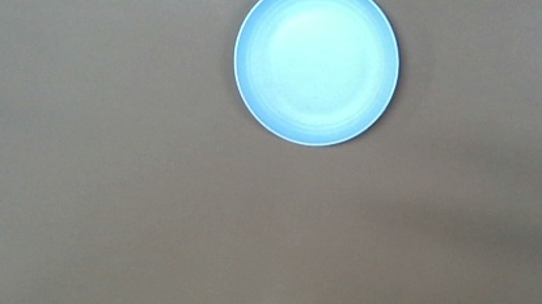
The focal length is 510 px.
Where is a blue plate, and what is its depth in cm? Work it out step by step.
Pixel: (316, 45)
Edges: (234, 61), (398, 61)
Size in the image = 398 - 234 = 164 px
Physical size ~ 19.9 cm
Distance from the camera = focal length * physical size / size in the image = 510 * 19.9 / 164 = 61.9 cm
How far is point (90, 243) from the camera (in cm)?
71.7
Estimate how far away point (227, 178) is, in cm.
68.0
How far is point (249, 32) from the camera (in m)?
0.62
